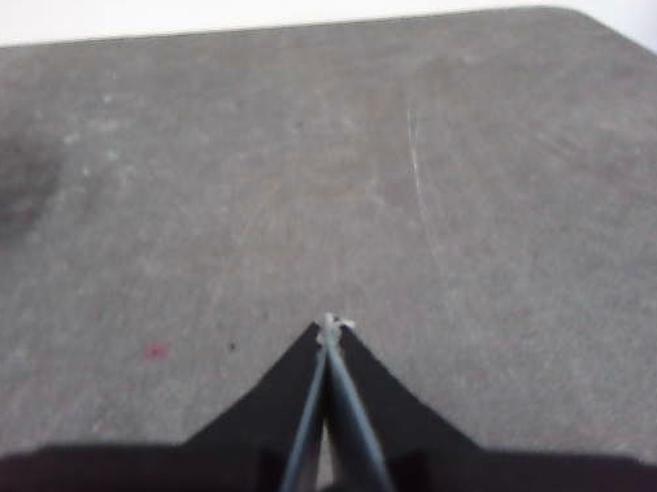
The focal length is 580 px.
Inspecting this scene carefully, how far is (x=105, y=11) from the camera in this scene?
0.67 metres

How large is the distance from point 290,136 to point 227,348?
0.23 metres

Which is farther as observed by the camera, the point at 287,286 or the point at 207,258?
the point at 207,258

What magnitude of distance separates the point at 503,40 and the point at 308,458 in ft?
2.12

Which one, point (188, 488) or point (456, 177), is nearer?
point (188, 488)

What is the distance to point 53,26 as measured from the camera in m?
0.67

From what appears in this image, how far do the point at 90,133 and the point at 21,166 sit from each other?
2.59 inches

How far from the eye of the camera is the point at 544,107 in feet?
1.66

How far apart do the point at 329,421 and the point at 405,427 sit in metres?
0.04

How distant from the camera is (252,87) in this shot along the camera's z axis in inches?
22.09

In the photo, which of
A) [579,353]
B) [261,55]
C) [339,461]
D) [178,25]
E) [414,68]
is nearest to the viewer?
[339,461]

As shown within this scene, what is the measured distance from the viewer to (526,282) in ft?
1.05

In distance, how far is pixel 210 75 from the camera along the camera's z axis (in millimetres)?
587

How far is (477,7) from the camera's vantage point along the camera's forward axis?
0.72 m

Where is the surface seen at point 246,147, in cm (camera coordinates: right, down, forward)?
(-6.5, -7.8, 45.8)

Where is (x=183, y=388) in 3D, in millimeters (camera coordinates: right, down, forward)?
(-65, 65, 269)

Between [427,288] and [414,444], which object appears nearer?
[414,444]

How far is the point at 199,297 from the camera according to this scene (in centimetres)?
31.8

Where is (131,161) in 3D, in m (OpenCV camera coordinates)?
(-0.149, -0.064, 0.444)

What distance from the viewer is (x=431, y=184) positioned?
0.41 metres

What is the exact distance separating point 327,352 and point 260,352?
0.588 ft

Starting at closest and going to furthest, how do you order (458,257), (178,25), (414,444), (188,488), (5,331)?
(188,488) → (414,444) → (5,331) → (458,257) → (178,25)

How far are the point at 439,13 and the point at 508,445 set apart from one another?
631 millimetres
